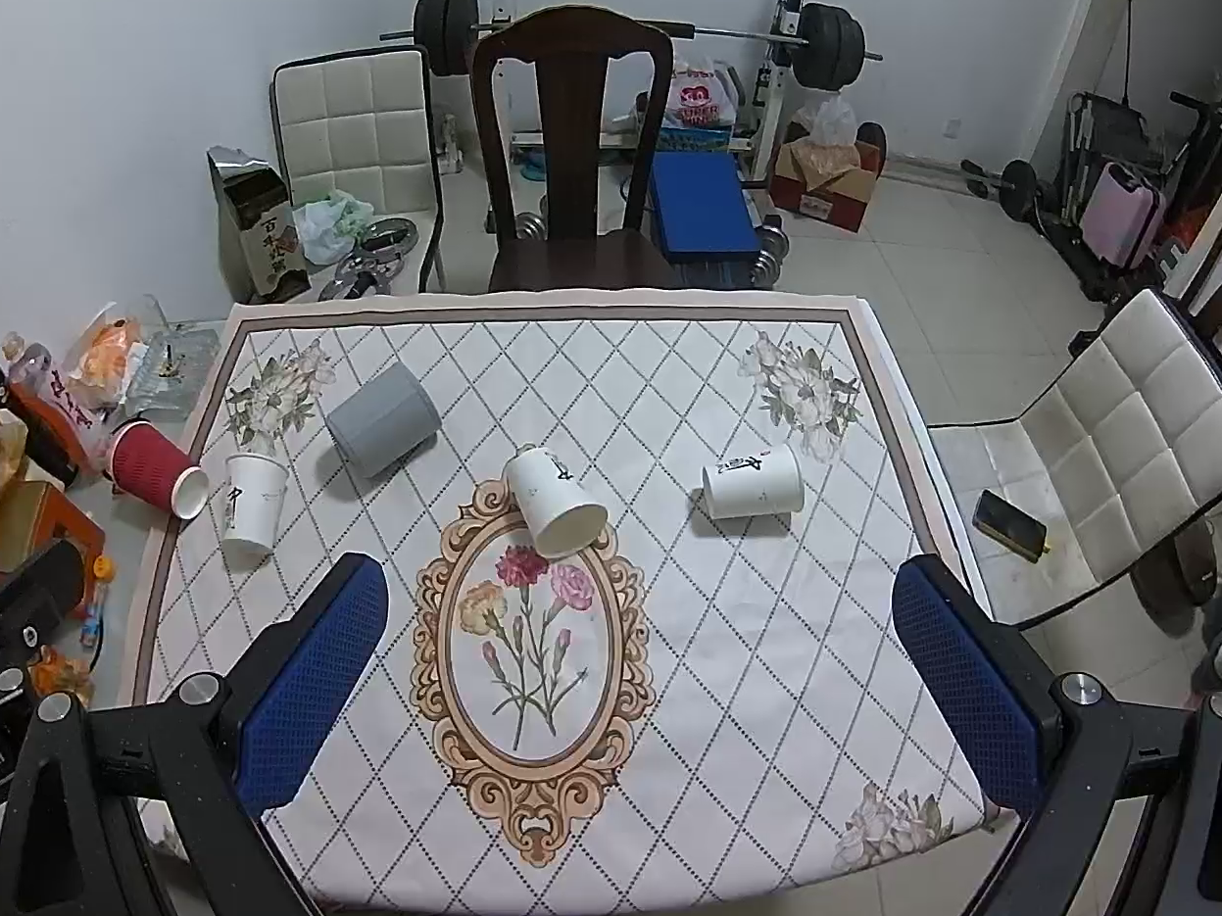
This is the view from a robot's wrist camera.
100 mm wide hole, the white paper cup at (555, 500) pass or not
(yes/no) Yes
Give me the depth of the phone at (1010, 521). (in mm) Approx. 911 mm
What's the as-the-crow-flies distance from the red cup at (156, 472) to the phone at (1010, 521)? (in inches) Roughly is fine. Approx. 50 in
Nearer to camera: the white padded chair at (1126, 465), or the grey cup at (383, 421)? The grey cup
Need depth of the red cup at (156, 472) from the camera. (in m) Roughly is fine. Approx. 0.48 m
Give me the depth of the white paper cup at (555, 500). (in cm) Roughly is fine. Approx. 51 cm
